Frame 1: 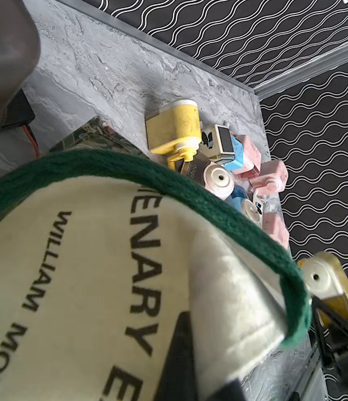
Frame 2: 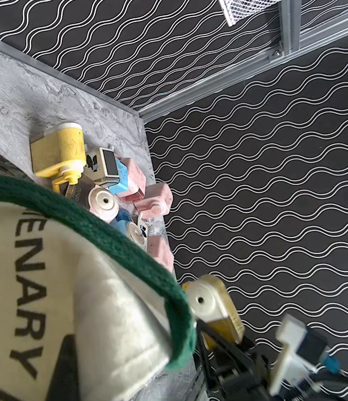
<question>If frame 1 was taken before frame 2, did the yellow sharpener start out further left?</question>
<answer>no</answer>
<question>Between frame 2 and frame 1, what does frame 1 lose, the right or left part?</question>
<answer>right</answer>
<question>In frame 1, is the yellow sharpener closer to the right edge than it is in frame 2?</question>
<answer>yes</answer>
